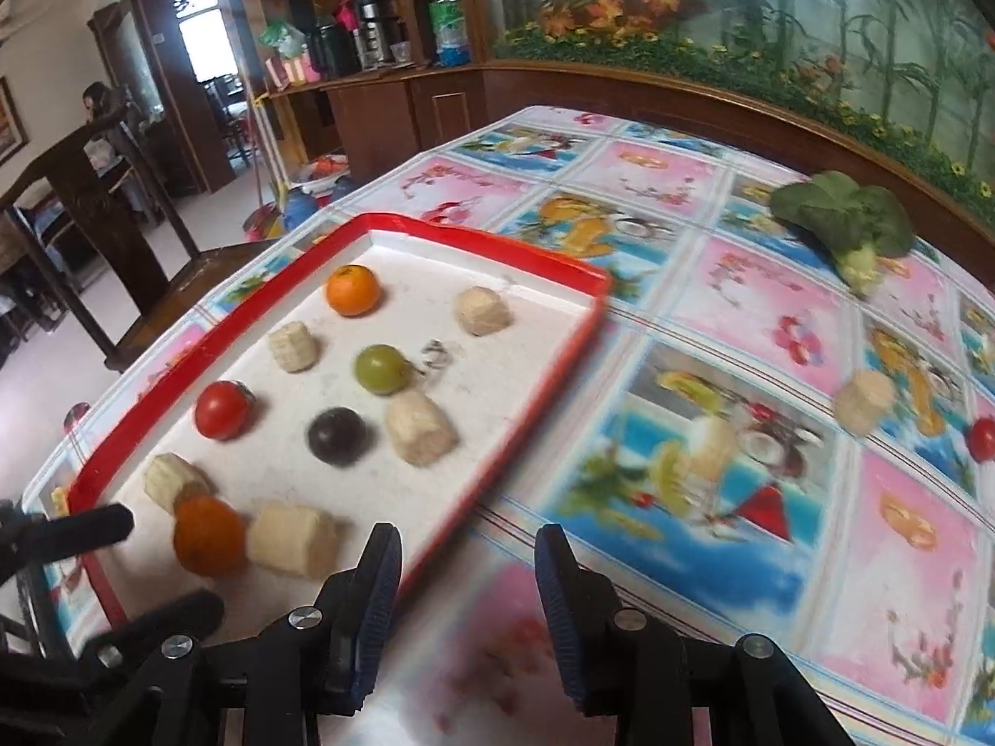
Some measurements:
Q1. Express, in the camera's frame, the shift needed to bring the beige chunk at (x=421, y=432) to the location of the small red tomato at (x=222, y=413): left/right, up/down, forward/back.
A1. 0.108 m to the left, 0.009 m up, 0.023 m forward.

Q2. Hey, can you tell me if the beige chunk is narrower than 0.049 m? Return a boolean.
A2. True

